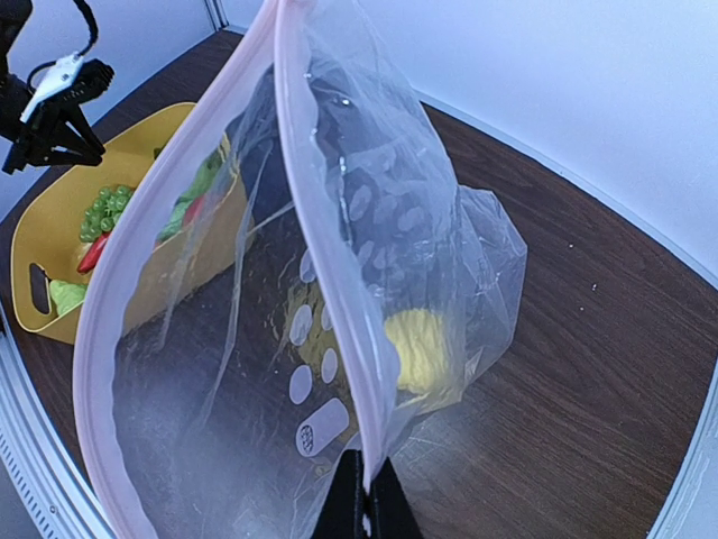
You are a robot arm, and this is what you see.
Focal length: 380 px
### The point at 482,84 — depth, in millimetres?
About 477 mm from the camera.

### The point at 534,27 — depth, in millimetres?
Maybe 360 mm.

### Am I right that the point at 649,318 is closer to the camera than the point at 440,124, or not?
yes

